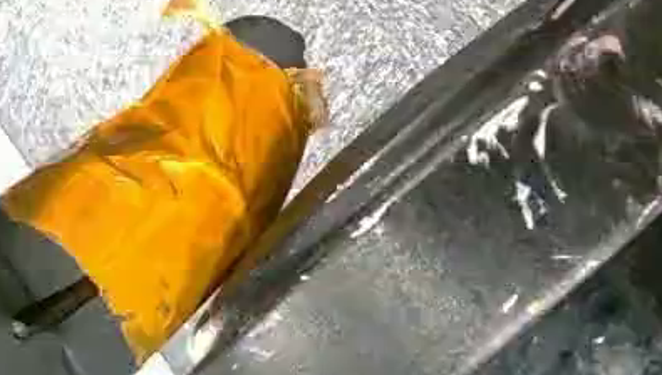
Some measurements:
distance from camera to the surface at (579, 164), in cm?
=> 6.2 cm
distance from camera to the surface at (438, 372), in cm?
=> 6.6 cm
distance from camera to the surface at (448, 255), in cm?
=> 6.4 cm
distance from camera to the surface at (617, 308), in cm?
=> 6.3 cm
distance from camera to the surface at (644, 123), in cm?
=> 6.2 cm
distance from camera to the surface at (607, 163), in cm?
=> 6.1 cm
